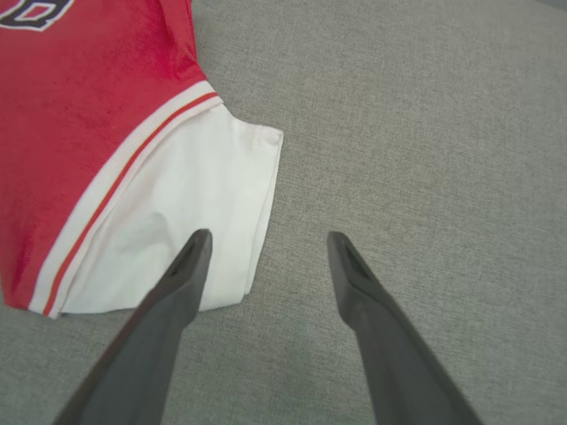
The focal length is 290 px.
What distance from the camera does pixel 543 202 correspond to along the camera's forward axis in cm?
20.2

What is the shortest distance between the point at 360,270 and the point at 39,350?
0.173 m

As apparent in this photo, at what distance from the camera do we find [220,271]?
0.155 metres

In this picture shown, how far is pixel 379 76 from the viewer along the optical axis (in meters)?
0.214

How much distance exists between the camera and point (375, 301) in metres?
0.077

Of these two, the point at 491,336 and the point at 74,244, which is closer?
the point at 74,244

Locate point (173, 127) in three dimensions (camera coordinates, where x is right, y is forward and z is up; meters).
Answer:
(-0.063, 0.162, 0.049)

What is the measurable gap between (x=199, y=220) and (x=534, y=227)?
0.692 ft

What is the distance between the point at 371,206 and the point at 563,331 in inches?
5.37

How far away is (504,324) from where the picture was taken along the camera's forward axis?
17.5 cm

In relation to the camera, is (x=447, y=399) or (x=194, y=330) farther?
(x=194, y=330)

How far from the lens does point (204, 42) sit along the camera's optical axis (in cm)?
20.2

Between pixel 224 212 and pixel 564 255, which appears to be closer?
pixel 224 212

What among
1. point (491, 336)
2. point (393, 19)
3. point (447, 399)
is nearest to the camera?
point (447, 399)

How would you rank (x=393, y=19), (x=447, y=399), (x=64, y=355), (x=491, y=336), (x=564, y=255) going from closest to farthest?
(x=447, y=399) < (x=64, y=355) < (x=491, y=336) < (x=564, y=255) < (x=393, y=19)

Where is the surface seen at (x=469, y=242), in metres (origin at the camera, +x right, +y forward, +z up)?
(0.113, 0.185, -0.018)

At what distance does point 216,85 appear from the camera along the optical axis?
192 mm

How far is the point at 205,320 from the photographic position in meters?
0.154

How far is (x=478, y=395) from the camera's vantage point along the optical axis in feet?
0.537

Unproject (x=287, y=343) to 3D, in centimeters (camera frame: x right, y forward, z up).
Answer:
(0.2, 15.7, -7.1)

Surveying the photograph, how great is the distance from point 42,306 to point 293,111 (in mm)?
187

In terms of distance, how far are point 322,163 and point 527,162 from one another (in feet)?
0.480

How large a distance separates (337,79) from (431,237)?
0.123 meters
